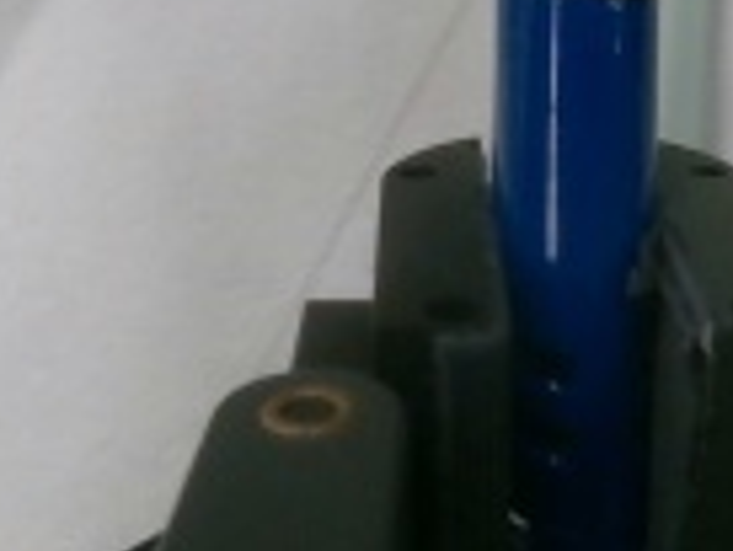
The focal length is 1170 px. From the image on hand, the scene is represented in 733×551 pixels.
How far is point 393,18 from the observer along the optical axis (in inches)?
7.02

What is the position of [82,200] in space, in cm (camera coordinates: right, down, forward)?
(-4.3, -1.1, 18.5)

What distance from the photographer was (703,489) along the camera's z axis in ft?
0.28

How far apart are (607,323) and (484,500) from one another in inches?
0.77

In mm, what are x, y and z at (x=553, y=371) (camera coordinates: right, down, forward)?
(16, 8, 96)

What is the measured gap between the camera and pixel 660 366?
9.4cm

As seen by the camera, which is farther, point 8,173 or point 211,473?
point 8,173

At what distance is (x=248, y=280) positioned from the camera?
16.9cm

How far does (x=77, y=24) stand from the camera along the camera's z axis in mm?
199

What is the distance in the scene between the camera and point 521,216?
9.5 centimetres

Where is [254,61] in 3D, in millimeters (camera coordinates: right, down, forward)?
(-17, -33, 184)

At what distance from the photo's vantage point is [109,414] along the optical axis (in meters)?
0.17

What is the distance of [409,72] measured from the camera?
0.17m

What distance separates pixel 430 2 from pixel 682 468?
107 mm

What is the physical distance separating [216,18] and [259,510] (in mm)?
133

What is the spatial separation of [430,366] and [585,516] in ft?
0.08

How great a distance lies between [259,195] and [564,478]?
89 millimetres

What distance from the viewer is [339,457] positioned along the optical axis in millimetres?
74
